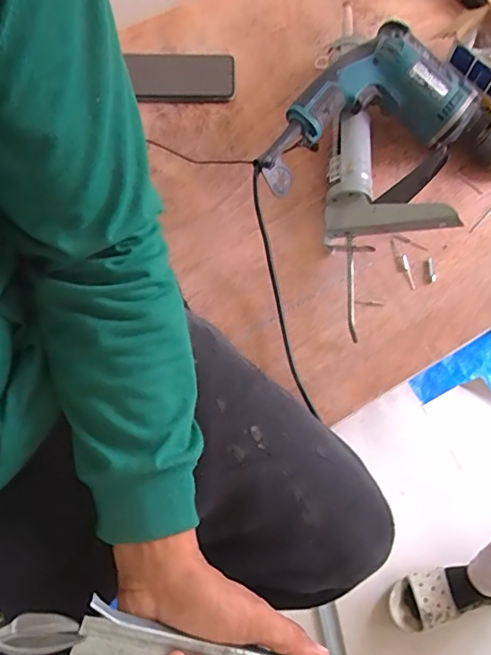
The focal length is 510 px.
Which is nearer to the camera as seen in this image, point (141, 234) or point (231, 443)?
point (141, 234)

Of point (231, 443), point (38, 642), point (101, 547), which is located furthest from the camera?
point (231, 443)

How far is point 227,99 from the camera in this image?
65.9 centimetres

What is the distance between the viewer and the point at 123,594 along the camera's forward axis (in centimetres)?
35.4

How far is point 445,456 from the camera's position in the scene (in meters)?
1.18

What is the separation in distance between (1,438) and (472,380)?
1.10m

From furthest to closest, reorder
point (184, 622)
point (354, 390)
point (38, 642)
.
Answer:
1. point (354, 390)
2. point (184, 622)
3. point (38, 642)

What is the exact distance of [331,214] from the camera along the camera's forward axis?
1.930 feet

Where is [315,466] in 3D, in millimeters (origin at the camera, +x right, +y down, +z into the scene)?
(61, 120, 439)

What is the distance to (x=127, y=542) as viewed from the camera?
36.5 centimetres

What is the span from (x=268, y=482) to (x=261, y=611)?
0.320ft

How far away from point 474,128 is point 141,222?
0.44m

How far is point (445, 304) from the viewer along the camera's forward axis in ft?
1.89

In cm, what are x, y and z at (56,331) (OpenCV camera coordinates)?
(-13.9, 0.3, 37.8)

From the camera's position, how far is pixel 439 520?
112.3cm

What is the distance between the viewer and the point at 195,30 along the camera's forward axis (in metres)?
0.71

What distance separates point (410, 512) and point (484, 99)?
0.87 meters

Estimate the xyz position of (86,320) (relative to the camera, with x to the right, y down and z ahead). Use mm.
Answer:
(-115, -5, 369)

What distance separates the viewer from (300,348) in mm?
561

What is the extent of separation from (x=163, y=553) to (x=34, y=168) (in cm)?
26.2

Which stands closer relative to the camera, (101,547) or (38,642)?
(38,642)

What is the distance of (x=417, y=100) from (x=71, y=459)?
531 millimetres

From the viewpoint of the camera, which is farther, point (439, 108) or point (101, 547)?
point (439, 108)
